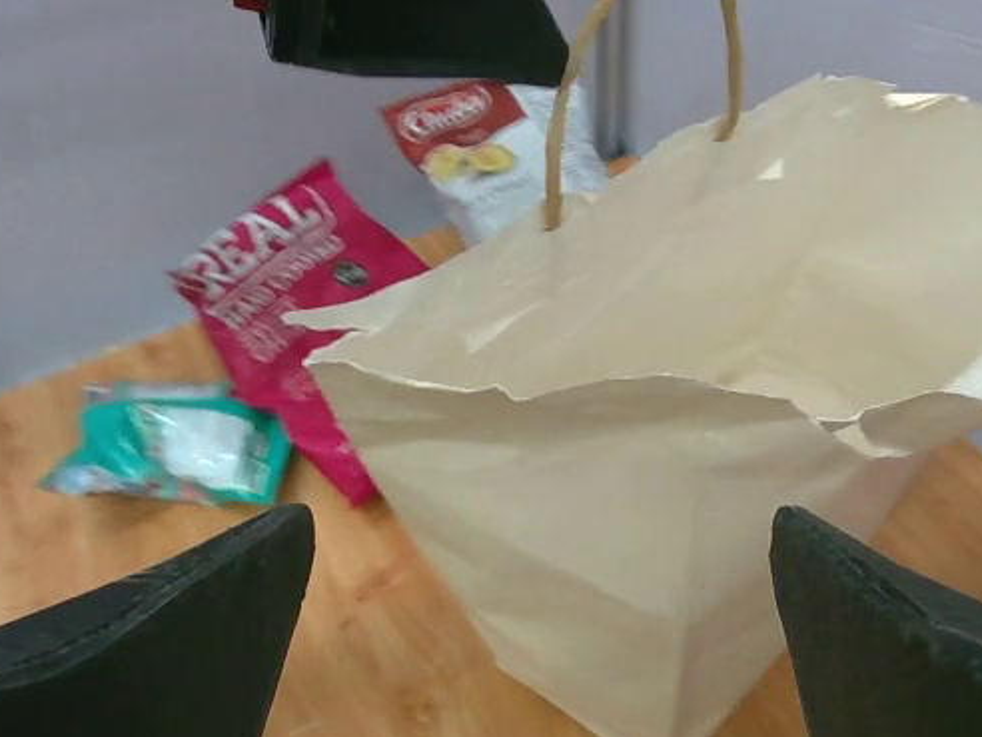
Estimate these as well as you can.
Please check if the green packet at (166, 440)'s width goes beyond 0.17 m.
No
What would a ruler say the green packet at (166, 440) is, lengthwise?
Roughly 0.135 m
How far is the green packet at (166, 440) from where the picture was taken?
Roughly 0.534 m
